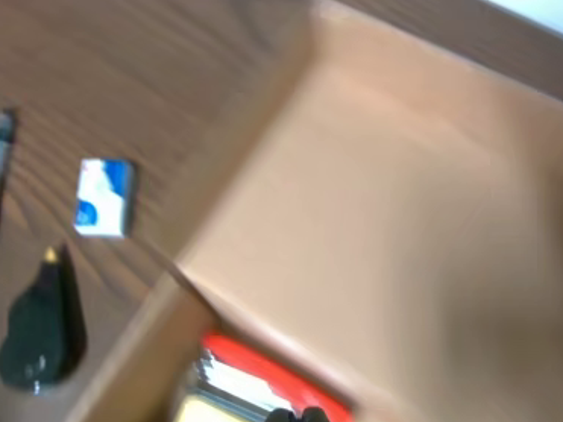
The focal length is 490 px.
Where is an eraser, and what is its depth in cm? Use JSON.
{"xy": [106, 175], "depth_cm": 34.4}
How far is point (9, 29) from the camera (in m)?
0.41
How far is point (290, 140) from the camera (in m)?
0.24
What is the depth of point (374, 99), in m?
0.24
